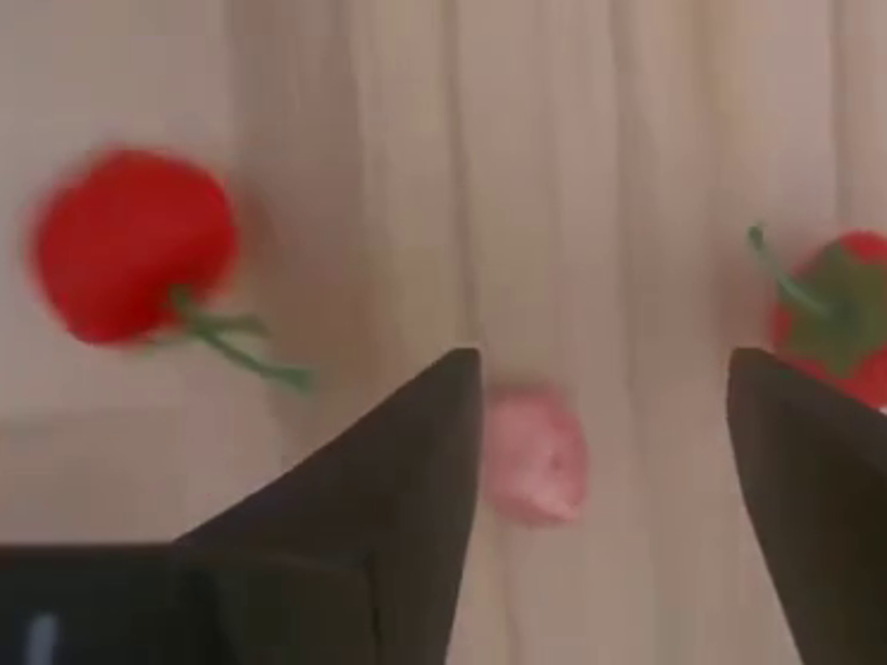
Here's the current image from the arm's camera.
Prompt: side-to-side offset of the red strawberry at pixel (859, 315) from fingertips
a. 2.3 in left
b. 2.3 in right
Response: b. 2.3 in right

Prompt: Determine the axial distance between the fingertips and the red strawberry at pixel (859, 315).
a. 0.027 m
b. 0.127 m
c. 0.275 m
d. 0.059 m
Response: d. 0.059 m

